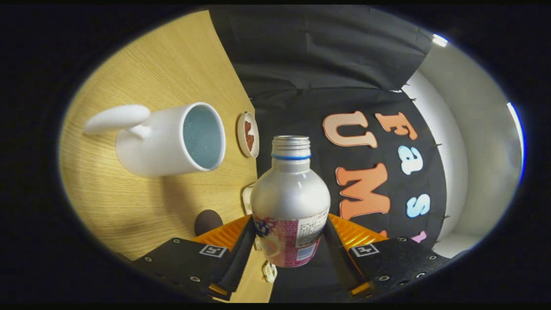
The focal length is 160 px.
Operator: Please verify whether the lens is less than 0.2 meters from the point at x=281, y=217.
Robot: Yes.
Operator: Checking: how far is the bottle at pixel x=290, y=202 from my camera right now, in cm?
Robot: Estimated at 9.8 centimeters.
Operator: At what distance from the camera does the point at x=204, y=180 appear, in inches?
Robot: Roughly 10.7 inches.
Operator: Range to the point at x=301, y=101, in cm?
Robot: That's 87.6 centimeters.
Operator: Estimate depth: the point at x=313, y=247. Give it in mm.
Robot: Estimated at 118 millimeters.
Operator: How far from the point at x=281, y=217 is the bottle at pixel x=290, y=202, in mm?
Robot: That's roughly 14 millimeters.
